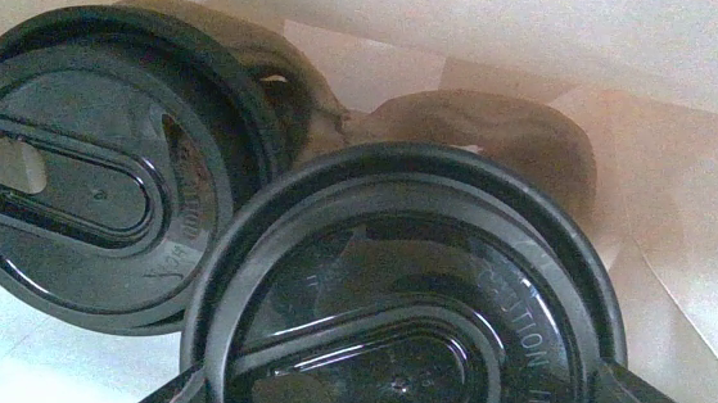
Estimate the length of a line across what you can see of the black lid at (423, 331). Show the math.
Actual size: about 8.2 cm
Edges: (185, 331), (622, 331)
Size in the image = 622 - 185 = 437 px
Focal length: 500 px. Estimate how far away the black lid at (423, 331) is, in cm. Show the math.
Distance = focal length * actual size / size in the image = 500 * 8.2 / 437 = 9.4 cm
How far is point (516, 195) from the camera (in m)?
0.10
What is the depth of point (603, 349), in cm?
9.4
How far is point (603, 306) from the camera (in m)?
0.10
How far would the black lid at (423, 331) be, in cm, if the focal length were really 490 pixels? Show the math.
Distance = focal length * actual size / size in the image = 490 * 8.2 / 437 = 9.2 cm
